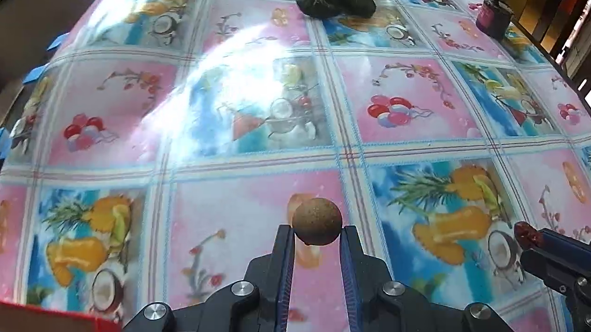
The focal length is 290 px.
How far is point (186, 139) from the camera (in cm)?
22.6
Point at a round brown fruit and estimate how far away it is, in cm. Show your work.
Pixel: (317, 219)
Edges: (292, 221), (341, 221)
Size in the image = 341 - 292 = 49 px
Real size ≈ 2.1 cm
Distance = focal length · real size / size in the image = 290 · 2.1 / 49 = 12.4 cm
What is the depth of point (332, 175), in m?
0.21
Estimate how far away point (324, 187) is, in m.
0.21
